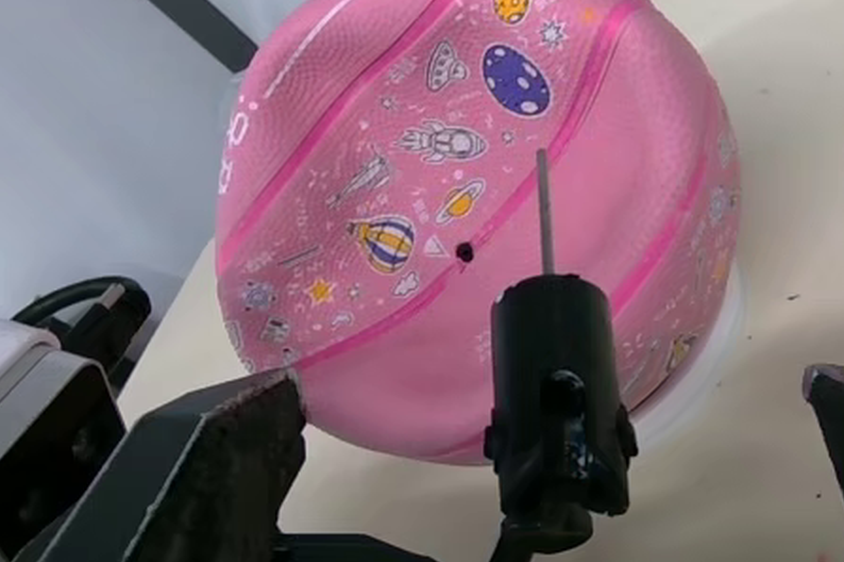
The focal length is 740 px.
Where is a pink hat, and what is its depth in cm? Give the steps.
Pixel: (401, 100)
Endpoints: (219, 204), (739, 204)
Size in pixels = 739 - 219 = 520 px
True size: about 16.0 cm
Distance = focal length * true size / size in pixels = 740 * 16.0 / 520 = 22.8 cm
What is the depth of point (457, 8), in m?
0.203
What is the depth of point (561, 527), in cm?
10.8
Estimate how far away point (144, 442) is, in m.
0.069
